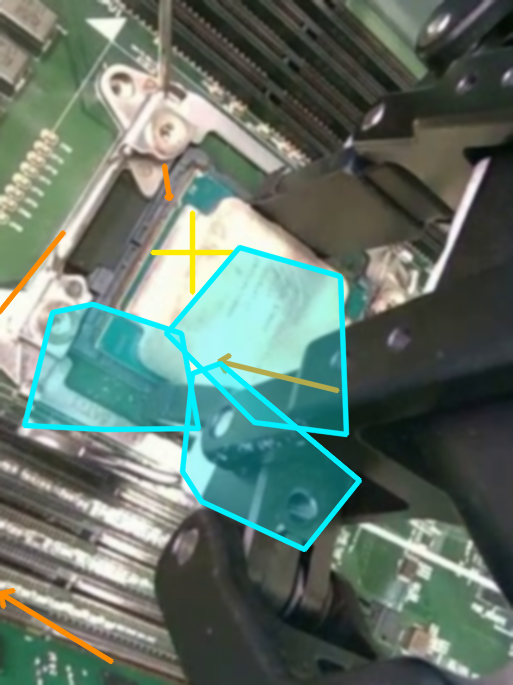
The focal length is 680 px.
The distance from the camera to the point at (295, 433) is 9.4 cm.
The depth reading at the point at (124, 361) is 14.0 cm.
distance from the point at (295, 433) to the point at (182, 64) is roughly 9.7 cm
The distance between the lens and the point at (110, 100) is 14.3 cm.
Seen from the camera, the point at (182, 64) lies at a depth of 15.2 cm.
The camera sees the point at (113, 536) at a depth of 14.2 cm.
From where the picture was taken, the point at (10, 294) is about 13.3 cm away.
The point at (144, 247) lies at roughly 14.3 cm from the camera.
